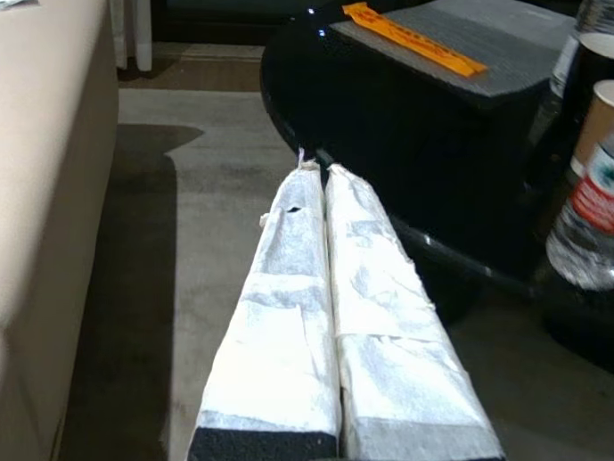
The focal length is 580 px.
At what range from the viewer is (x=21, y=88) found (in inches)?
25.84

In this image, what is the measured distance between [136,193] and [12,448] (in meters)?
0.862

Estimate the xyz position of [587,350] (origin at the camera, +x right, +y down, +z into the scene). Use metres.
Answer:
(0.483, 0.209, 1.036)

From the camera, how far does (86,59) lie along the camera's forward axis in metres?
0.759

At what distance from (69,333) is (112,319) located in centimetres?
33.6

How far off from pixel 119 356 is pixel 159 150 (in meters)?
0.611

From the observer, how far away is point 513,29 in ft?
3.396

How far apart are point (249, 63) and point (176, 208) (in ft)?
2.504

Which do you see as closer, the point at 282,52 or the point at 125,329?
the point at 282,52

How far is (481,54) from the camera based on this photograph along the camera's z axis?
91.0cm

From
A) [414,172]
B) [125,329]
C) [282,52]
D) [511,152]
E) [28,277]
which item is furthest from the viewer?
[125,329]

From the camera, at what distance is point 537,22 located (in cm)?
109.1

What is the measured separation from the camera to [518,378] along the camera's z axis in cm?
99.2

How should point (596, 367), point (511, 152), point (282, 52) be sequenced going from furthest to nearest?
point (596, 367)
point (282, 52)
point (511, 152)

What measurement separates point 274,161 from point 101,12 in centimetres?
58.4

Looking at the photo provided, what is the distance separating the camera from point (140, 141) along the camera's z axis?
1397 millimetres

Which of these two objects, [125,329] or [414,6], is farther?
[414,6]

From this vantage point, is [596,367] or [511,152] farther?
[596,367]

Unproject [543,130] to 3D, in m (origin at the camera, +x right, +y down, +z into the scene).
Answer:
(0.297, -0.126, 0.746)

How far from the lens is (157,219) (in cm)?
117.6

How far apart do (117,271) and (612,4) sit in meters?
0.875

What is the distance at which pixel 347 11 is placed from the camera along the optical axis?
0.958 meters

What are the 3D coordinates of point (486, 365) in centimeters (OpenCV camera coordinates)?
(30.0, 22.8, 100.2)
